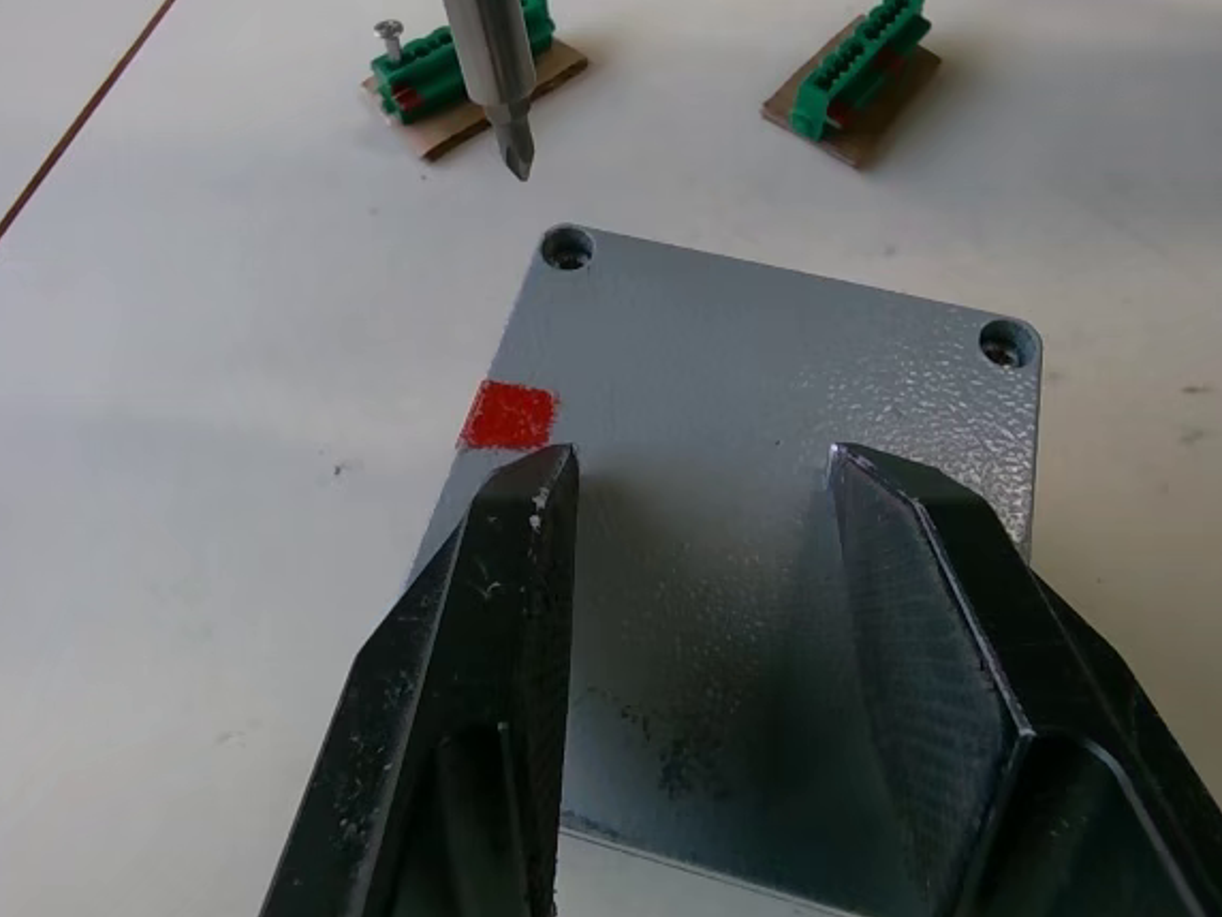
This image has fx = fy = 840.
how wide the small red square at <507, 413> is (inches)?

About 0.4 inches.

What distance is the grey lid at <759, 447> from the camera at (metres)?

About 0.104 metres.

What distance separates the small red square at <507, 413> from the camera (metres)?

About 0.107 metres.

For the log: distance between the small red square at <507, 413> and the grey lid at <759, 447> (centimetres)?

About 3.2 centimetres.

